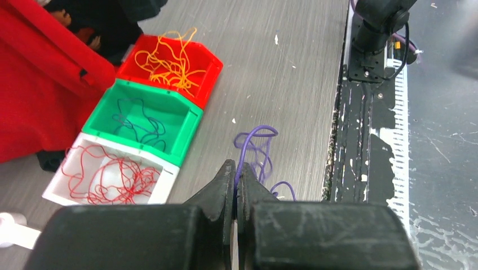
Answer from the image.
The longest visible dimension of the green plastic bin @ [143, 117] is 186 millimeters.
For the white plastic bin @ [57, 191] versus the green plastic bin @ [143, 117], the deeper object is the green plastic bin.
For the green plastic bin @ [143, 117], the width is 118 millimeters.
